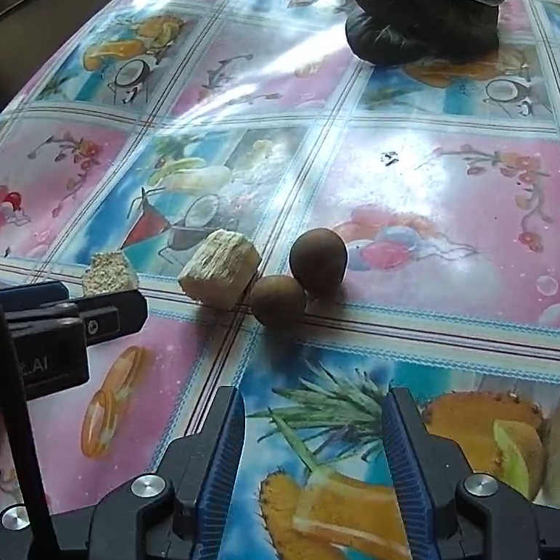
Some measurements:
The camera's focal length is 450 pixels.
the brown fruits at column 279, row 301 breadth:
0.02 meters
the chunk at column 220, row 268 distance from viewpoint:
0.18 meters
the brown fruits at column 279, row 301 distance from lens:
0.17 meters
